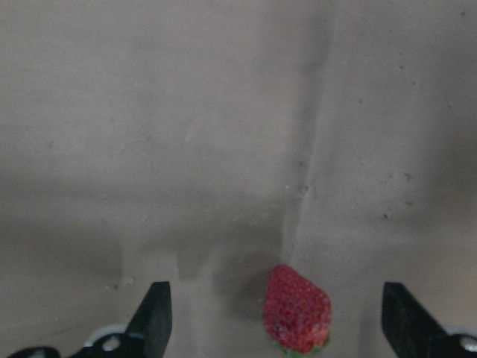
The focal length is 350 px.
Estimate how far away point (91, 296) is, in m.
0.157
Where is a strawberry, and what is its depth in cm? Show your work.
Pixel: (297, 307)
Edges: (264, 306), (330, 316)
Apparent size = √((330 − 264)² + (316 − 306)²) = 67 px
Physical size ≈ 3.0 cm
Depth = focal length × physical size / apparent size = 350 × 3.0 / 67 = 15.7 cm
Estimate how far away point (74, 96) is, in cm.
13.9
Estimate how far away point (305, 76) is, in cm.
15.2
